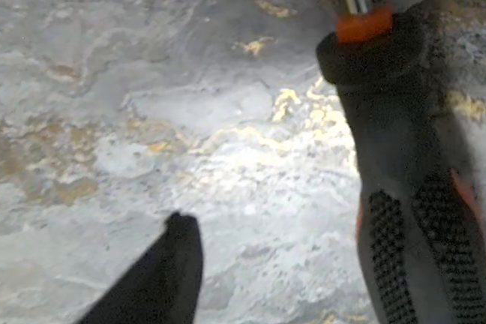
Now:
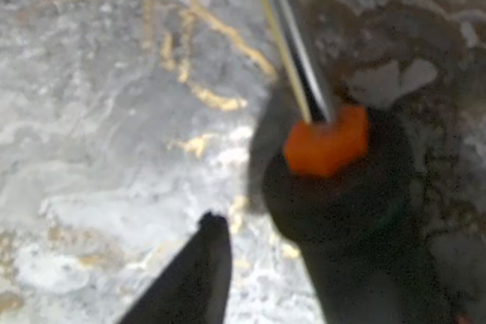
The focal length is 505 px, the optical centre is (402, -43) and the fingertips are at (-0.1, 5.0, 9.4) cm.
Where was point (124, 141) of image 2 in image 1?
[198, 44]
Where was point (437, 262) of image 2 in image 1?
[437, 136]
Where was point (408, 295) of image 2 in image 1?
[418, 131]
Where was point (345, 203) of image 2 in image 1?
[379, 52]
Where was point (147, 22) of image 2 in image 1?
out of view
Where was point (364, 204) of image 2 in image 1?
[391, 57]
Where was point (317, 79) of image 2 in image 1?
out of view
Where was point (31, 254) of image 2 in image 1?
[109, 143]
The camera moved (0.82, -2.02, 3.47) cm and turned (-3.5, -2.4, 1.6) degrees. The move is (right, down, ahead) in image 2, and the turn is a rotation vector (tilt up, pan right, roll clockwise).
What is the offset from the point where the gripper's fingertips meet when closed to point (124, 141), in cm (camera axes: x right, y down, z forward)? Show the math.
In image 1: (198, 44)
Lens distortion: small
Without the rotation = (198, 44) rotated by (3.5, 2.4, -1.6) degrees = (226, 17)
Disparity in y = 17 - 141 = -124 px
Pixels from centre = 17 - (-43) = 60 px
Depth = (focal length · move down - pixels from centre · move ahead) / disparity = (505 · (-2.02) - 60 · 3.47) / (-124) = (-1020.1 - 208.2) / (-124) = -1228.3 / (-124) = 9.9 cm
Right of the camera ≈ -5.4 cm
Down from the camera ≈ 3.4 cm
From the fingertips = (right, down, depth) - fingertips = (-5.4, 3.4, 9.9) - (-0.1, 5.0, 9.4) = (-5.3, -1.6, 0.5) cm
If I closed now, would that point be between the fingertips? no
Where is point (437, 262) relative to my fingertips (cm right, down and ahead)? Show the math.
In image 1: (437, 136)
Lens distortion: small
Without the rotation = (437, 136) rotated by (3.5, 2.4, -1.6) degrees = (462, 101)
Disparity in y = 101 - 262 = -161 px
Pixels from centre = 101 - (-43) = 144 px
Depth = (focal length · move down - pixels from centre · move ahead) / disparity = (505 · (-2.02) - 144 · 3.47) / (-161) = (-1020.1 - 499.68) / (-161) = -1519.78 / (-161) = 9.4 cm
Right of the camera ≈ 0.7 cm
Down from the camera ≈ 5.3 cm
From the fingertips = (right, down, depth) - fingertips = (0.7, 5.3, 9.4) - (-0.1, 5.0, 9.4) = (0.8, 0.3, 0.0) cm
If I closed now, would that point be between the fingertips? yes
